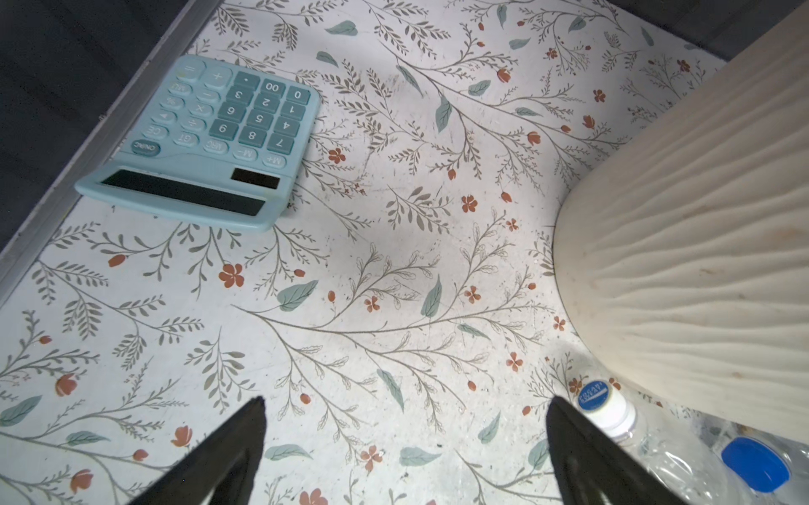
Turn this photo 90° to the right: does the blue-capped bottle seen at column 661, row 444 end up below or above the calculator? Below
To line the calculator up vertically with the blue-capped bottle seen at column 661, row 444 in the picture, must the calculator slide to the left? No
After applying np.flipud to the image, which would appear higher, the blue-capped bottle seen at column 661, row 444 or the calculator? The blue-capped bottle
